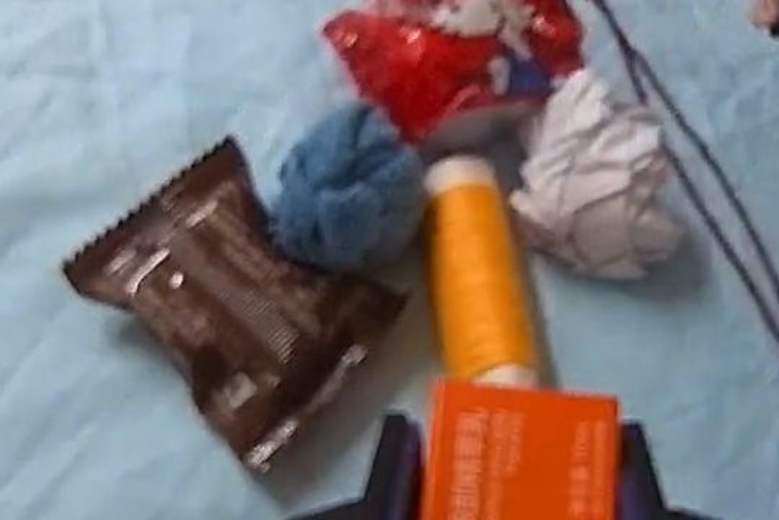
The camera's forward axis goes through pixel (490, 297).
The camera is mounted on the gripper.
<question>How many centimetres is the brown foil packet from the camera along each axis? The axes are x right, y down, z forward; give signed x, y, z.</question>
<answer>-5.2, 1.4, 16.5</answer>
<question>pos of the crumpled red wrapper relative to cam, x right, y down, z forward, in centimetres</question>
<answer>-1.2, -4.8, 19.3</answer>
